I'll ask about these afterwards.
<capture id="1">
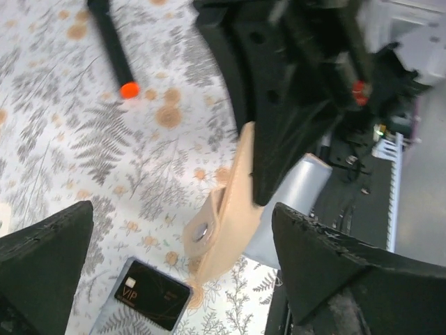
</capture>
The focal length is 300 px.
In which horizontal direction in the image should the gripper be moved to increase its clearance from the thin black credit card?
Right.
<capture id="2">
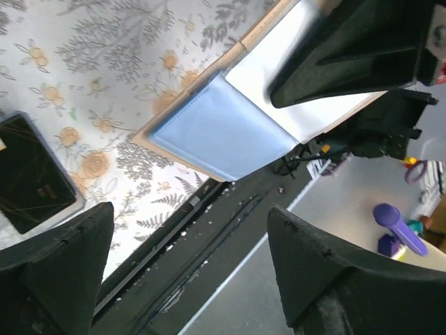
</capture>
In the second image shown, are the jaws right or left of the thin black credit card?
Right.
